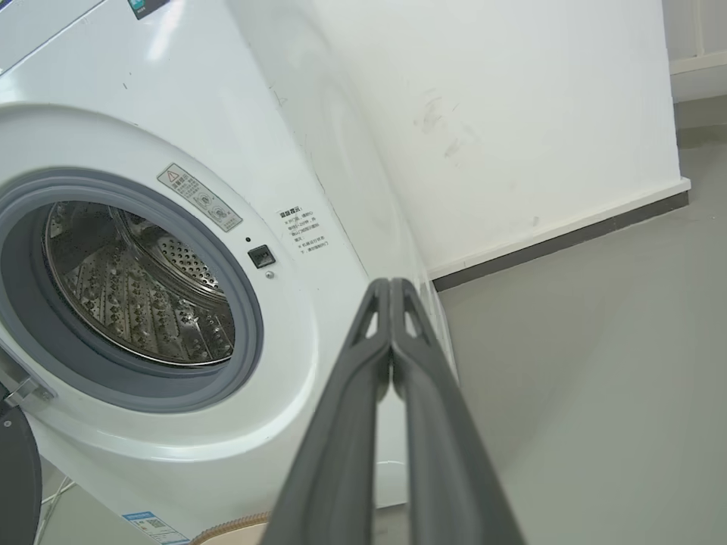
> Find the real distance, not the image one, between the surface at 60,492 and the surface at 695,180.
190.8 cm
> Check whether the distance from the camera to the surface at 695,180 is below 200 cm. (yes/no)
yes
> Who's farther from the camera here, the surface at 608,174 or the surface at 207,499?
the surface at 608,174
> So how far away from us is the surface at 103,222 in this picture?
74.6 cm
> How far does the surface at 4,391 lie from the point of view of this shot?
50.2 cm
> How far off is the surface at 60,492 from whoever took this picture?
94.7 cm
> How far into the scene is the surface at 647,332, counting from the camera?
67.0 cm
